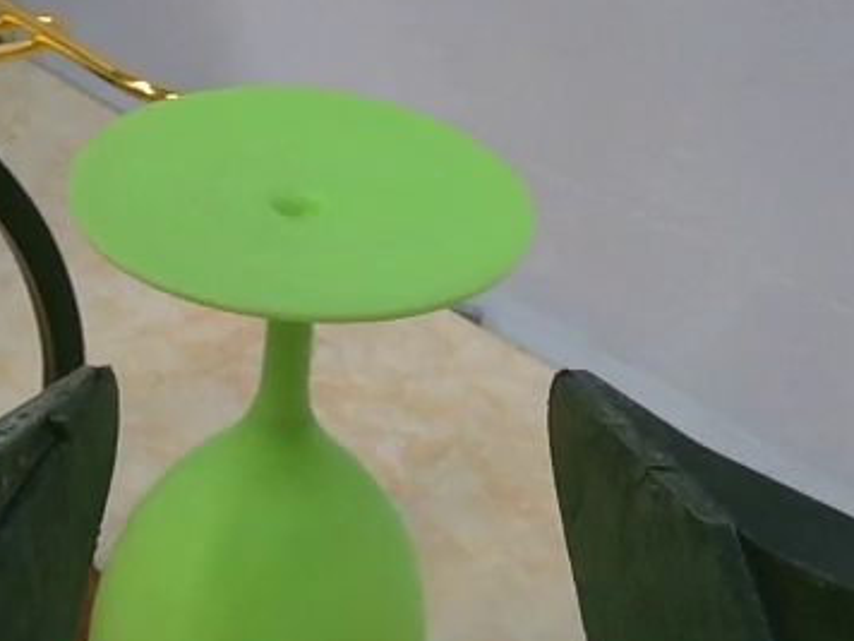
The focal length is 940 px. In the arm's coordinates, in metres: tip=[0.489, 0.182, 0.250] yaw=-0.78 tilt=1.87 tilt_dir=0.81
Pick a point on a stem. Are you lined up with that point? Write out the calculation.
Stem: pixel (279, 404)
Going straight down, the gripper lands at: (334, 389)
Error right in the image ≈ -0.010 m
Error up in the image ≈ 0.023 m
Image right, in the arm's axes = (cos(yaw), sin(yaw)) = (cos(-0.78), sin(-0.78)) = (0.711, -0.703)
Image up, in the arm's axes = (-sin(yaw), cos(yaw)) = (0.703, 0.711)
Move = error right * image right + error up * image up = -0.010 * (0.711, -0.703) + 0.023 * (0.703, 0.711) = (0.009, 0.023) m
New position = tip + move = (0.489, 0.182) + (0.009, 0.023) = (0.498, 0.205) m
Length of the move = sqrt(0.009^2 + 0.023^2) = 0.025 m
Lined up (within 0.02 m)? 0.025 >= 0.02, so no
